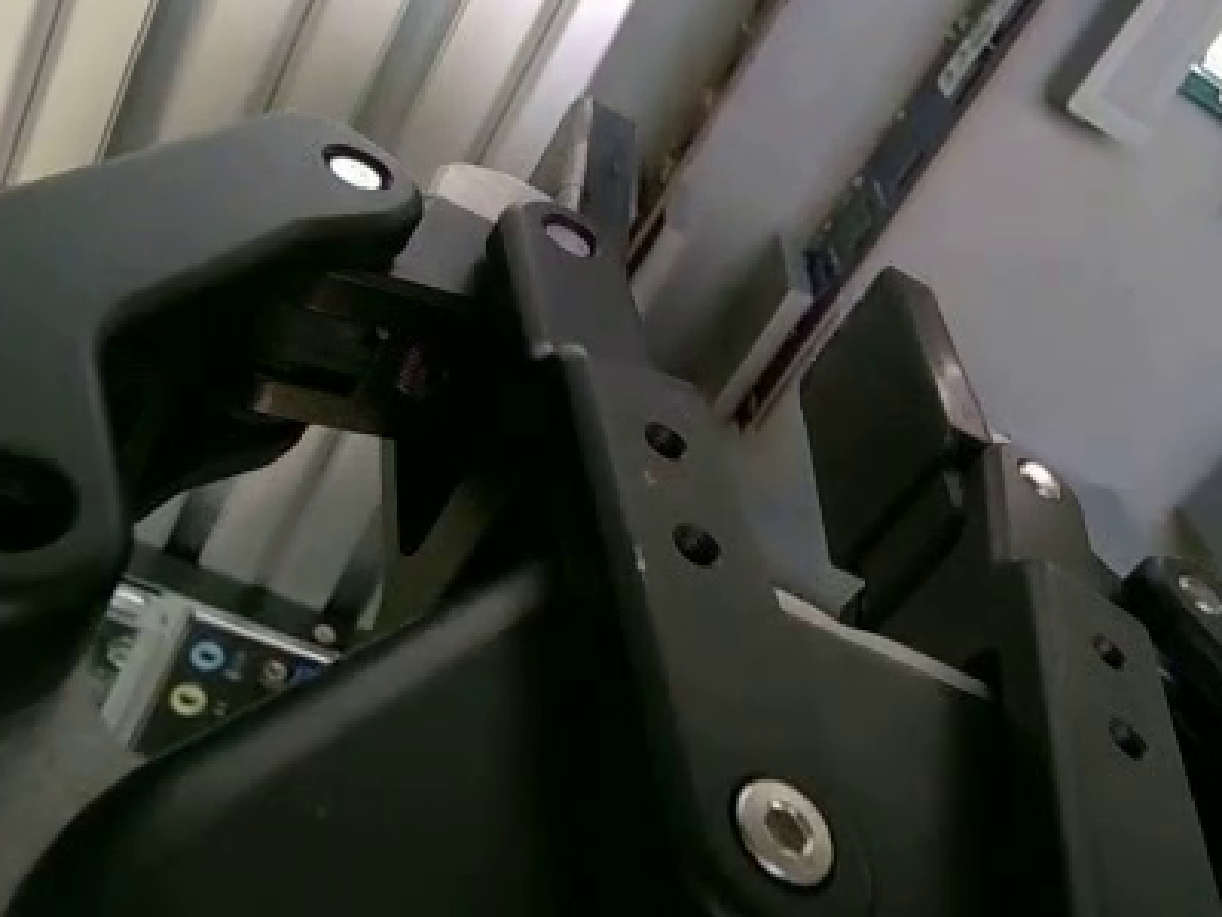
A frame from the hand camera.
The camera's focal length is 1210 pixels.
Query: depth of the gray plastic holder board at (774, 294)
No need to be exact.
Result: ~0.23 meters
